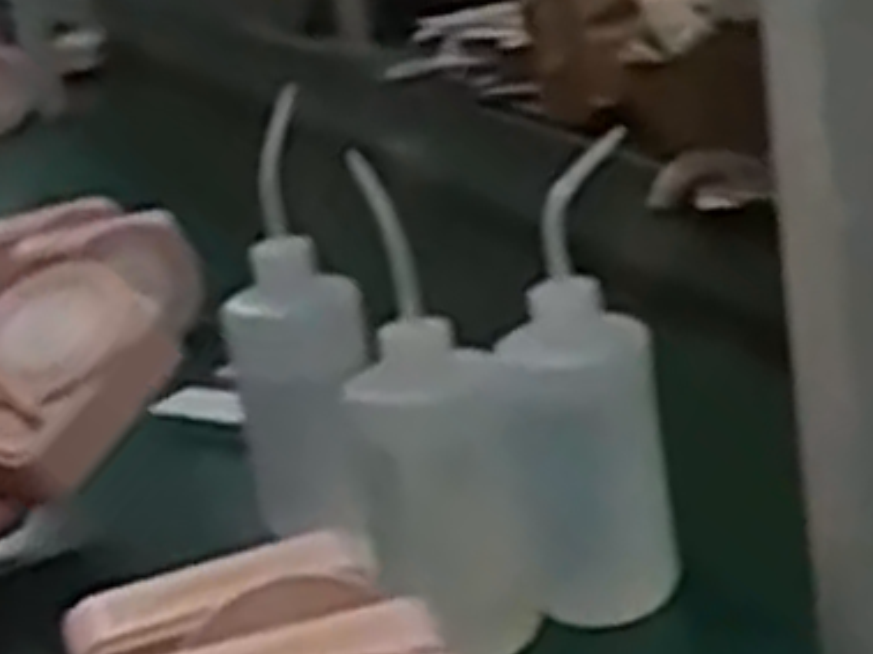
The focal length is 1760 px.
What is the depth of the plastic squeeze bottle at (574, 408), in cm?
86.5
